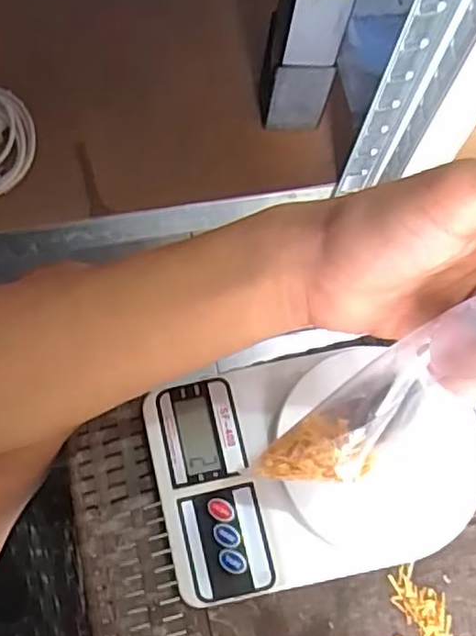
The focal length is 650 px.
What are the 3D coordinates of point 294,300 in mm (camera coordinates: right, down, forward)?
(23, -5, 275)

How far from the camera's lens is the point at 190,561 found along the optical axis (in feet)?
1.149

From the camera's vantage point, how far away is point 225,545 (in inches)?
13.77

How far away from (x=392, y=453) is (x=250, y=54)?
50.1 cm

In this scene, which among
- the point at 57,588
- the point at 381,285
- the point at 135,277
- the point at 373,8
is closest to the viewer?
the point at 381,285

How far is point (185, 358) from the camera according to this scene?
29.4cm

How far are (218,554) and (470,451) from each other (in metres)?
0.152

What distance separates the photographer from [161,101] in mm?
773

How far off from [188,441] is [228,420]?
2.7cm

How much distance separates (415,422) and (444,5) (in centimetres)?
27.8

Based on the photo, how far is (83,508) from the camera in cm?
37.1

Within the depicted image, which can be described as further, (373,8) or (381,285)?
(373,8)

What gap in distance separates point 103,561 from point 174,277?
0.182 metres

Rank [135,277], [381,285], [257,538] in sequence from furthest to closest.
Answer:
[257,538], [135,277], [381,285]

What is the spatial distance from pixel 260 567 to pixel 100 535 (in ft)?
0.317

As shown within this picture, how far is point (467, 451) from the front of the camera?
0.366 m

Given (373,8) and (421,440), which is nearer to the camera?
(421,440)

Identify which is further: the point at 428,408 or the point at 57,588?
the point at 57,588

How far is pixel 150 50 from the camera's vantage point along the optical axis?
0.727 meters

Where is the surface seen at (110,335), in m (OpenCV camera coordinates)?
(-0.057, 0.009, 0.286)

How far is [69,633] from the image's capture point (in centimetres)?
45.5

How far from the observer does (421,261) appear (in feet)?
0.789

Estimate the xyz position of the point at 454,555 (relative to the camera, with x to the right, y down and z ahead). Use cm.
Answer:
(12.6, 14.1, 37.8)
